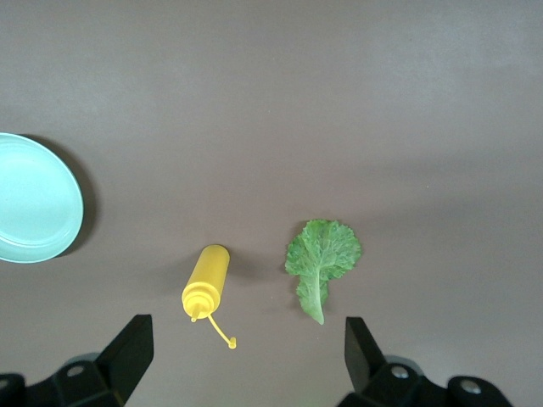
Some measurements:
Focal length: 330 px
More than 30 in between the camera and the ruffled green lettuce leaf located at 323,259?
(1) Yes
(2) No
2
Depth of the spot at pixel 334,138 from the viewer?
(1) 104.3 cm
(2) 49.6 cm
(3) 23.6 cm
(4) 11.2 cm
2
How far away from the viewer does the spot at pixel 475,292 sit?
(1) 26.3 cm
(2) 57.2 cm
2
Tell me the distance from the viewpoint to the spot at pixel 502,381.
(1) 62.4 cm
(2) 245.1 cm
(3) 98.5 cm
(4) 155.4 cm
1
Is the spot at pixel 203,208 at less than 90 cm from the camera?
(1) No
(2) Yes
2
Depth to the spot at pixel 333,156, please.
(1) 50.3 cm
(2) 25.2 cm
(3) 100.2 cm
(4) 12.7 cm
1
